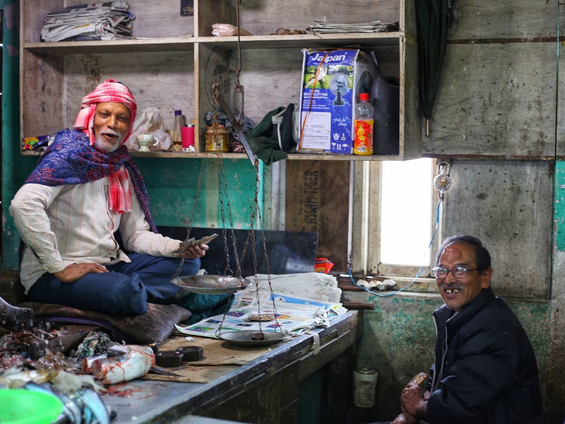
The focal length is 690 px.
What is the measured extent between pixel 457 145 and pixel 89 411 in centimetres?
259

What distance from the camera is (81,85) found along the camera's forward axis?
4.48m

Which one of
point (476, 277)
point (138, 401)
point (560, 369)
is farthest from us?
point (560, 369)

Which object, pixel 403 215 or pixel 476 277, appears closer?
pixel 476 277

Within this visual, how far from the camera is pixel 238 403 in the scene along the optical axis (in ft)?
8.56

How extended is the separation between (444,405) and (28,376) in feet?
4.99

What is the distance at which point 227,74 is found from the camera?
13.6 feet

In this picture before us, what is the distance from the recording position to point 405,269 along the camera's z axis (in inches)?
163

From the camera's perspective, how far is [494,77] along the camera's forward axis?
378 centimetres

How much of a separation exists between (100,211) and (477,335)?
1979mm

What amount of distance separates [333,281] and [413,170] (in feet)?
2.75

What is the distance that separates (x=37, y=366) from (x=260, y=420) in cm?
89

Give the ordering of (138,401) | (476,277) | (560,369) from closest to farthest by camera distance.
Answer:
(138,401)
(476,277)
(560,369)

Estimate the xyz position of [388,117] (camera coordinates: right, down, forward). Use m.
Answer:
(0.55, -0.49, 3.55)

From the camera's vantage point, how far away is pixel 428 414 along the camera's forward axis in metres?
2.75

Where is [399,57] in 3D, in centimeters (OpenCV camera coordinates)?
(65, -86, 379)

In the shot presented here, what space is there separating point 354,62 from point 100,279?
1.68m

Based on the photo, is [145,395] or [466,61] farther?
[466,61]

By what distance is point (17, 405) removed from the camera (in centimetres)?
183

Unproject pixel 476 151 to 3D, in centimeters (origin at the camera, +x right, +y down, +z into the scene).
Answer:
(109, -34, 384)

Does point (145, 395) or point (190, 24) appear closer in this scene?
point (145, 395)

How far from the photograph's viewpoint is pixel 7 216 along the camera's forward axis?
4.44 meters

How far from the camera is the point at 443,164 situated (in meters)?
3.94
